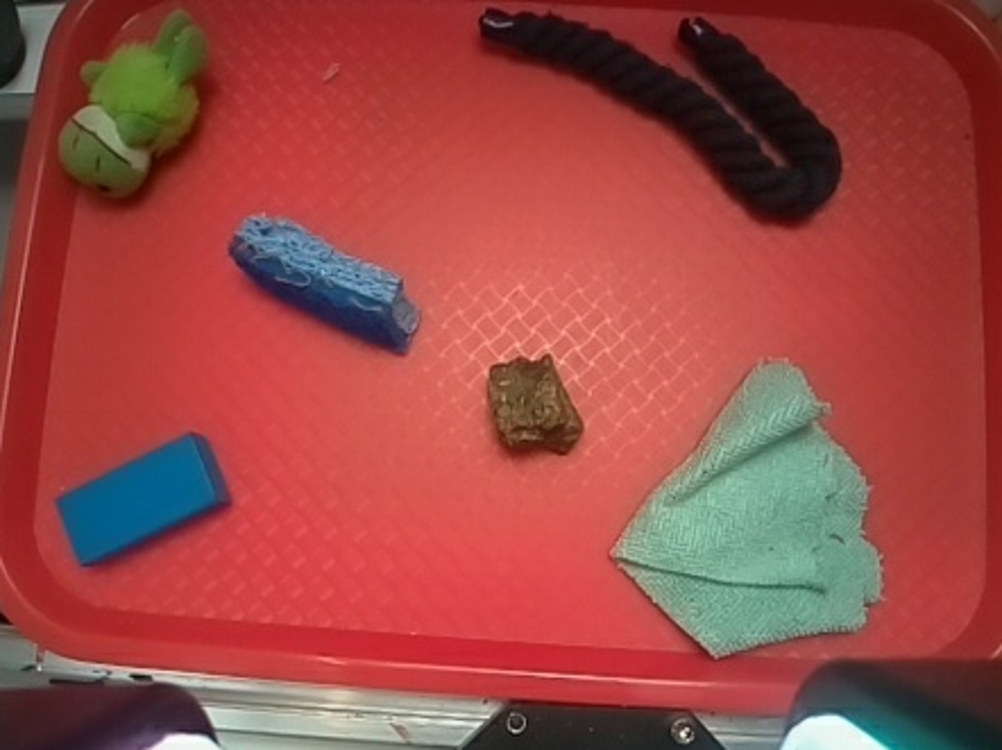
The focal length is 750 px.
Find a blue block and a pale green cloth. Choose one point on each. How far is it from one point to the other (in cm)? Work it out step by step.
Blue block: pixel (139, 501), depth: about 31.7 cm
Pale green cloth: pixel (756, 520), depth: about 31.3 cm
Offset in the image plane: about 26.2 cm
Depth offset = 31.7 - 31.3 = 0.4 cm
Total distance = sqrt(offset in the image plane^2 + depth offset^2) = sqrt(26.2^2 + 0.4^2) = 26.2 cm
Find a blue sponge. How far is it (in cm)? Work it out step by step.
Position in the image: (327, 282)
Edges: (234, 233), (415, 328)
Apparent span = sqrt((415 - 234)^2 + (328 - 233)^2) = 204 px
True span: about 8.7 cm
Distance = focal length * true span / apparent span = 750 * 8.7 / 204 = 32.0 cm
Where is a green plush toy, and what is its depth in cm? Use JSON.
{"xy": [130, 112], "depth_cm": 32.3}
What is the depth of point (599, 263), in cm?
33.6
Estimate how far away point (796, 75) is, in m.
0.34
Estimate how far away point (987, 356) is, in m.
0.33
